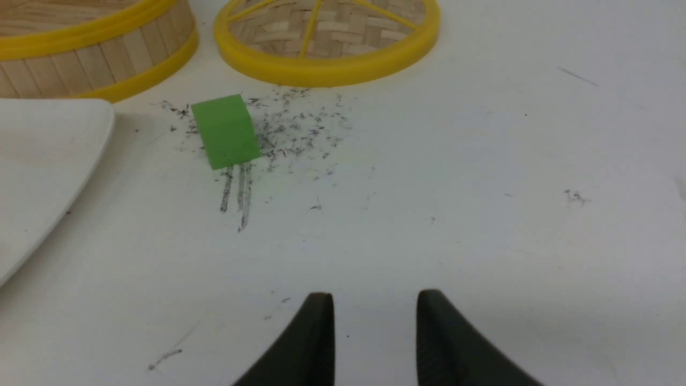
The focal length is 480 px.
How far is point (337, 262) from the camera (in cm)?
27.4
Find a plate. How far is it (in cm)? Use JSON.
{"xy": [47, 161], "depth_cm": 34.5}
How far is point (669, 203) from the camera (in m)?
0.29
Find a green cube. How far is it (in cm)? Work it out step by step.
Location: (224, 130)
Endpoints: (216, 98), (238, 164)
Size in pixels = √((238 − 216)² + (164 − 98)²) = 70 px
Actual size ≈ 4.7 cm
Depth = focal length × actual size ÷ size in pixels = 480 × 4.7 ÷ 70 = 32.2 cm
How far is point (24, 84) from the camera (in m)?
0.38
